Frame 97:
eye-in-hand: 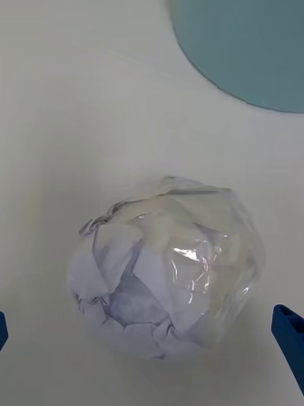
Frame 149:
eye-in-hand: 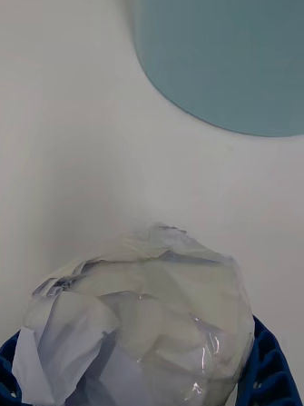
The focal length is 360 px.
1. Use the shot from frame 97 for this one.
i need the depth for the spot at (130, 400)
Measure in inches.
5.9 inches
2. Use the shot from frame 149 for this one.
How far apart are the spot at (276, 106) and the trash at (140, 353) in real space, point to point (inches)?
5.4 inches
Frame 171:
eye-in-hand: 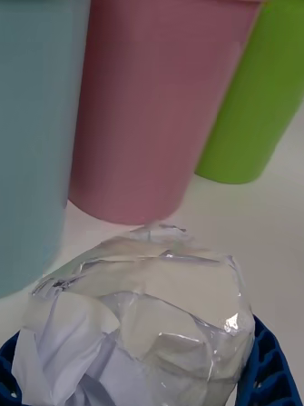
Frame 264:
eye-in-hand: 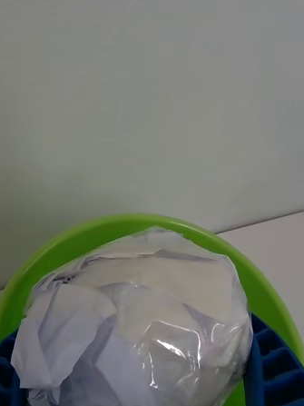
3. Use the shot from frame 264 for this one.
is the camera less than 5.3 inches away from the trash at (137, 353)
yes
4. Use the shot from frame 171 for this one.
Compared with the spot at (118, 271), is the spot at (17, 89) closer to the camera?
no
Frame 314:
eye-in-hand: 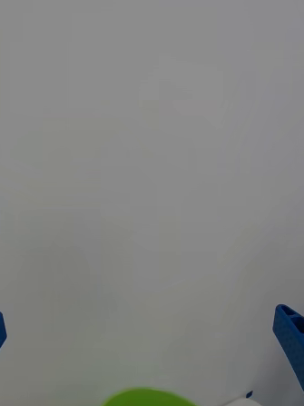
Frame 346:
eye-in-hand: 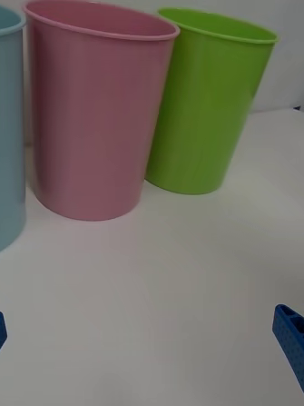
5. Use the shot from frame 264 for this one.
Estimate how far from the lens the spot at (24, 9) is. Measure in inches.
6.6 inches
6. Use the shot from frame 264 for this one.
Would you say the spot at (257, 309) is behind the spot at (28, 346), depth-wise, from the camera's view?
yes
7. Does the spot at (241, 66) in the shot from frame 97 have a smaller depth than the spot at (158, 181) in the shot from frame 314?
yes
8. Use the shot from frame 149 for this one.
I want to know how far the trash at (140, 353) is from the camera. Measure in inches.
3.4 inches
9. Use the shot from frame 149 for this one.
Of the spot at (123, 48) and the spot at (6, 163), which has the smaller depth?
the spot at (6, 163)
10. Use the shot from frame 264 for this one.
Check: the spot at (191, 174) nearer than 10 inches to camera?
no
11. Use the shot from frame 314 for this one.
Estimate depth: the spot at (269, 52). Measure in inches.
24.0 inches
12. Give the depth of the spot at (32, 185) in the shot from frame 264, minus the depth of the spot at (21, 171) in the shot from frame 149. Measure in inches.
3.3 inches
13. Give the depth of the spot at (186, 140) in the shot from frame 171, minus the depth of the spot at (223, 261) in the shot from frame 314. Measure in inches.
-14.1 inches
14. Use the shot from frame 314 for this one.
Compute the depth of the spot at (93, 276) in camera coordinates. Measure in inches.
19.0 inches
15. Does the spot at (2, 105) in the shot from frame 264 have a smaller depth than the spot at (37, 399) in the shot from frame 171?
no
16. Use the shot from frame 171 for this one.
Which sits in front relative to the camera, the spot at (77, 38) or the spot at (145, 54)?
the spot at (77, 38)
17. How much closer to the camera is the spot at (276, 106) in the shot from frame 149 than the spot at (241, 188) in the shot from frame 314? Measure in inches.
18.8 inches
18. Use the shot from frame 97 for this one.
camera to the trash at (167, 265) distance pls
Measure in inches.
4.7 inches
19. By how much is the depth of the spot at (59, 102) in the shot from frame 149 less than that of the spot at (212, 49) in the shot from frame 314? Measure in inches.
12.4 inches
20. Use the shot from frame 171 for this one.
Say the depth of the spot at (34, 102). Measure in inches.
7.3 inches
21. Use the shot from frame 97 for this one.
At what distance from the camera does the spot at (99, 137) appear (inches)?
8.5 inches
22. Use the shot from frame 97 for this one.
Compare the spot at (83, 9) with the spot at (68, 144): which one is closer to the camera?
the spot at (68, 144)
